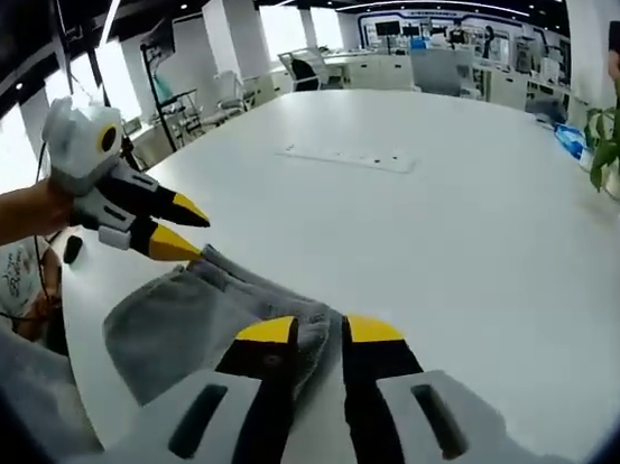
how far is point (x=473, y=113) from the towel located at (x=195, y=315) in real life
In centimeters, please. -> Approximately 76.8 cm
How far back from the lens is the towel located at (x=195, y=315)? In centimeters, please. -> Approximately 18.3 cm
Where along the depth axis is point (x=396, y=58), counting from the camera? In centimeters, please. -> Approximately 189.1 cm
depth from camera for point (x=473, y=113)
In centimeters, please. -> Approximately 49.5 cm
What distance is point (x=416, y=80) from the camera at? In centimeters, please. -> Approximately 164.7 cm
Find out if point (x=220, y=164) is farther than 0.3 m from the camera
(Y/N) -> Y
